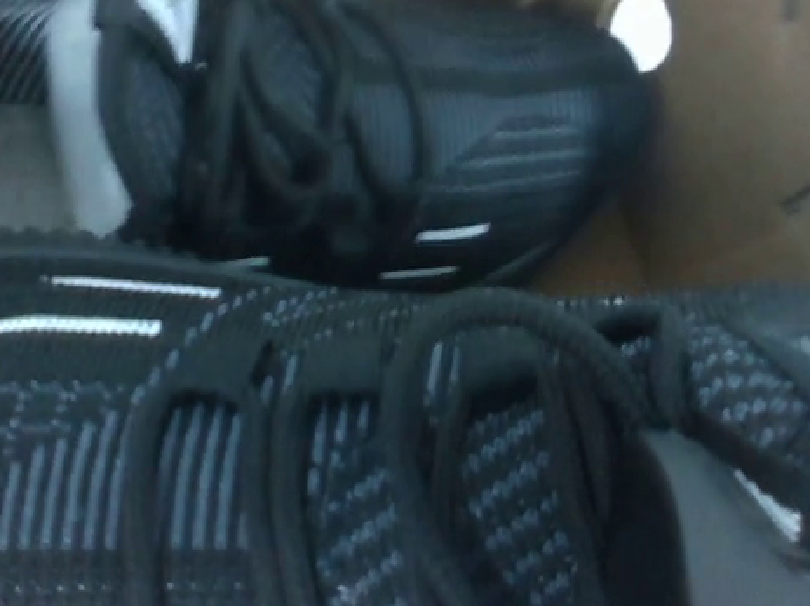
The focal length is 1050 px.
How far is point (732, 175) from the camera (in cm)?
28.9
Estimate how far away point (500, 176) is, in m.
0.269
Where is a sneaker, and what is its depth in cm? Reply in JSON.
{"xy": [265, 115], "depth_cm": 22.4}
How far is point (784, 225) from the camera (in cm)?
27.8
